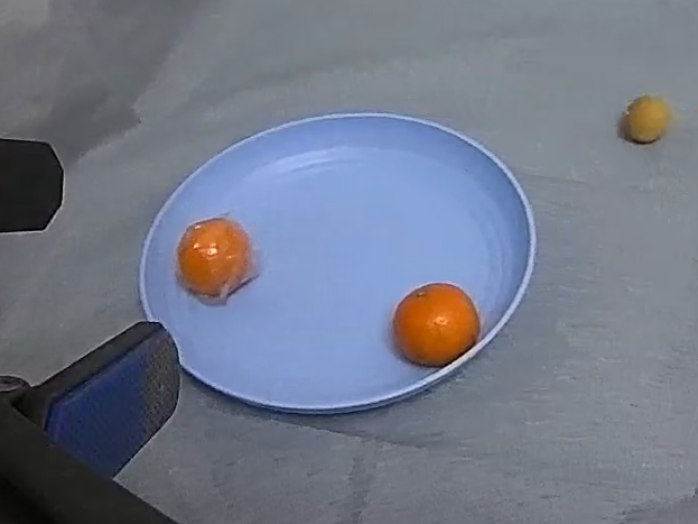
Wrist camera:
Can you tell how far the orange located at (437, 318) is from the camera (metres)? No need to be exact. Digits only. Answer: 0.36
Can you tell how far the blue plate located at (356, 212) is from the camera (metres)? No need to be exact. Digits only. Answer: 0.45
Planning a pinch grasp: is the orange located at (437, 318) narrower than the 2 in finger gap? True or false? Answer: true
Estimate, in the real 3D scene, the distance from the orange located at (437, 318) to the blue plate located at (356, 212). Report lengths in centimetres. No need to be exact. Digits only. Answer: 11
